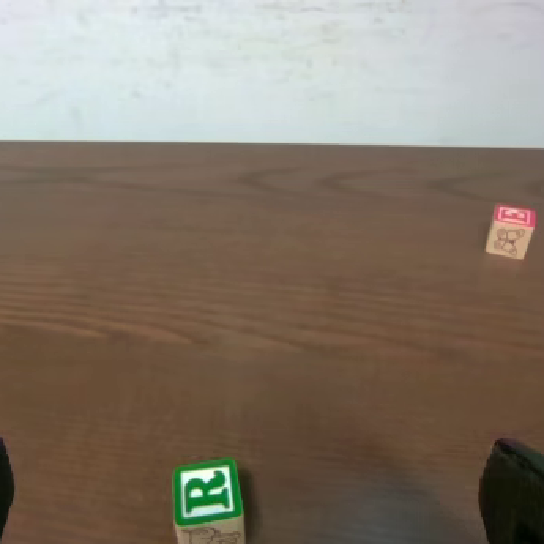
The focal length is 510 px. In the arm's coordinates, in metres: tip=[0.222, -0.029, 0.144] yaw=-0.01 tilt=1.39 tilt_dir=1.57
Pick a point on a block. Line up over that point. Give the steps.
Block: at (204, 483)
Spot straight below the gripper: below the picture
Offset right in the picture ≈ -0.020 m
Offset up in the picture ≈ 0.076 m
Picture right, in the arm's axes = (cos(yaw), sin(yaw)) = (cos(-0.01), sin(-0.01)) = (1.000, -0.010)
Picture up, in the arm's axes = (-sin(yaw), cos(yaw)) = (0.010, 1.000)
Move = offset right × picture right + offset up × picture up = -0.020 × (1.000, -0.010) + 0.076 × (0.010, 1.000) = (-0.019, 0.076) m
Goal = tip + move = (0.222, -0.029) + (-0.019, 0.076) = (0.203, 0.047) m
Length of the move = √((-0.019)² + 0.076²) = 0.078 m
Already lined up (within 0.02 m)? 0.078 ≥ 0.02, so no
